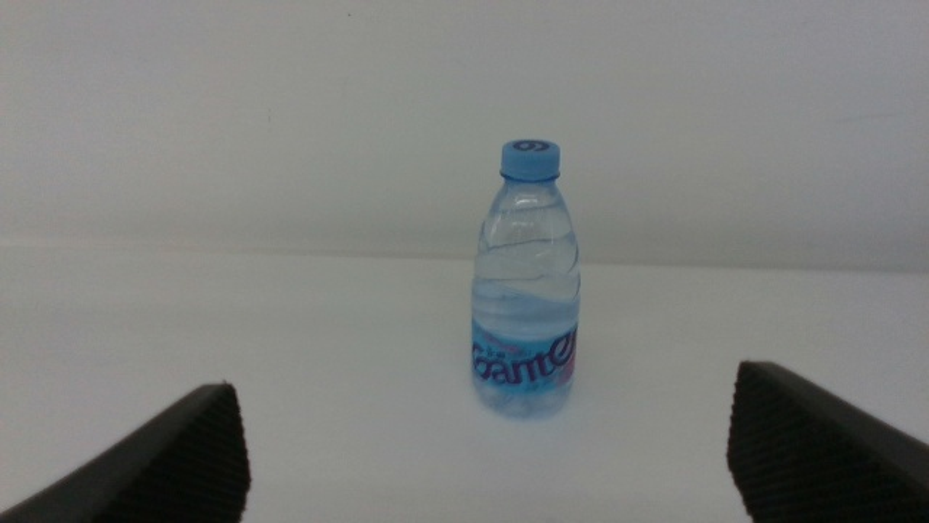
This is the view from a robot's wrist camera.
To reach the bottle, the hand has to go right.
